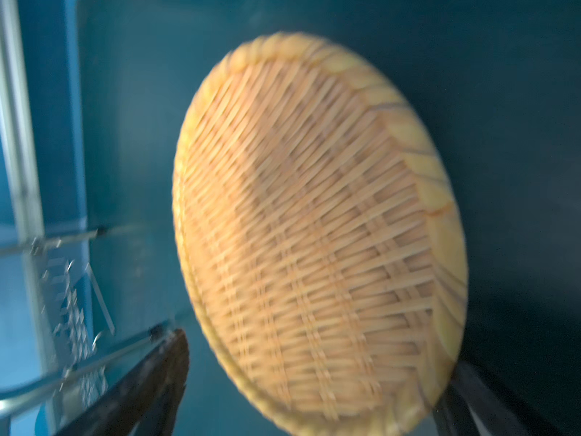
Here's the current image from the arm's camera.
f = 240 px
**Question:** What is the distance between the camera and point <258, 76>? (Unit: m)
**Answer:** Around 0.117 meters.

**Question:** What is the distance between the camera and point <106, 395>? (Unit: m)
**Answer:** Around 0.071 meters.

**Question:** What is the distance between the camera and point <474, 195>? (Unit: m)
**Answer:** Around 0.080 meters.

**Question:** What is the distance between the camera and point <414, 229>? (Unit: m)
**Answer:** Around 0.082 meters.

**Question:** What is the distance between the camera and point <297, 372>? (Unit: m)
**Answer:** Around 0.123 meters.

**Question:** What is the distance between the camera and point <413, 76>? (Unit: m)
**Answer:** Around 0.087 meters.

